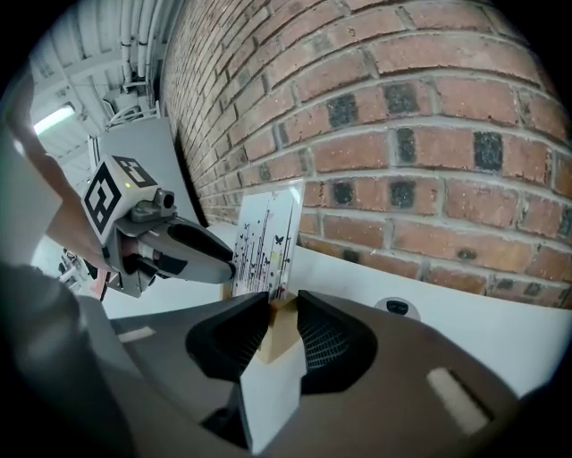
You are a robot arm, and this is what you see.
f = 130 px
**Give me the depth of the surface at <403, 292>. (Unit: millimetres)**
132 mm

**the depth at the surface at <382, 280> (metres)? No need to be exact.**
0.16 m

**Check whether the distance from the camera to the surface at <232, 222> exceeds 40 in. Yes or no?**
no

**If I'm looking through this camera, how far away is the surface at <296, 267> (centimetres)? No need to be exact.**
24 cm

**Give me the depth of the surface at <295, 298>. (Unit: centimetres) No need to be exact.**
10 cm

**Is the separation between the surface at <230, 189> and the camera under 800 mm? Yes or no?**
yes

